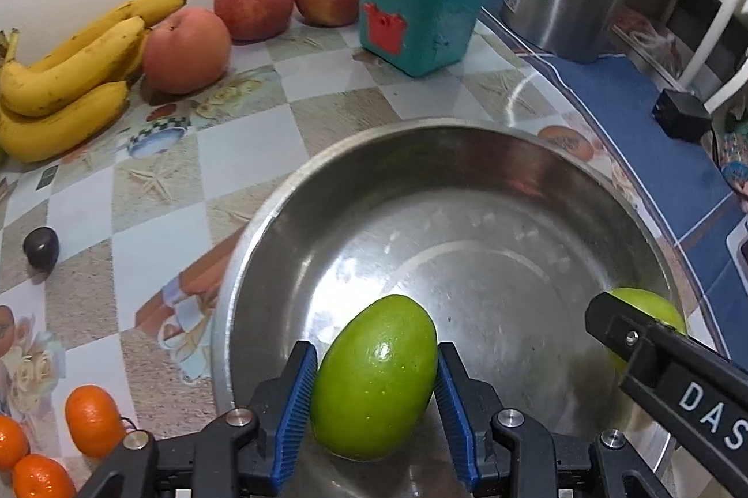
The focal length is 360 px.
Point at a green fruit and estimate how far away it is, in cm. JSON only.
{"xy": [375, 380], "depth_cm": 9.5}
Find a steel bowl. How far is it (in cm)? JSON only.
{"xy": [480, 222], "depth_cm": 19.3}
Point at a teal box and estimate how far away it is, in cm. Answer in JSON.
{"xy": [423, 31], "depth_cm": 20.8}
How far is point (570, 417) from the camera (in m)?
0.15
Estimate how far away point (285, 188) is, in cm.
15.8
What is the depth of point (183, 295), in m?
0.17
